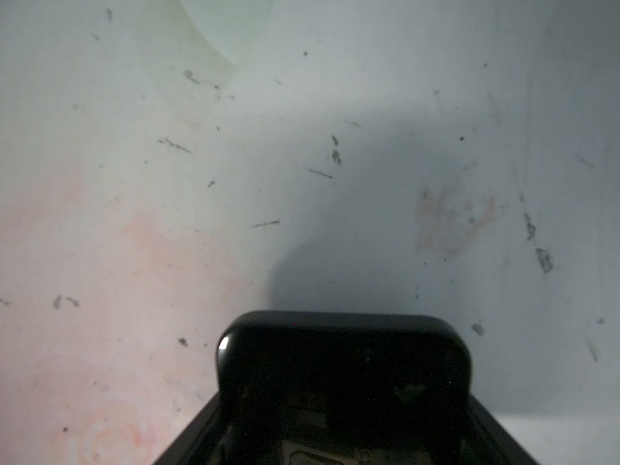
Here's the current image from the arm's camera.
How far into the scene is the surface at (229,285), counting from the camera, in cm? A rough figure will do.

10

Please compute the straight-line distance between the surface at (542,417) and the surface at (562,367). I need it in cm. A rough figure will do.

2

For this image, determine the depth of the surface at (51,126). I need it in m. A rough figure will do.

0.10

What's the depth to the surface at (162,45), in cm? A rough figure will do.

10

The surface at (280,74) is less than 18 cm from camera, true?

yes

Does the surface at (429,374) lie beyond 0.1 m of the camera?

no

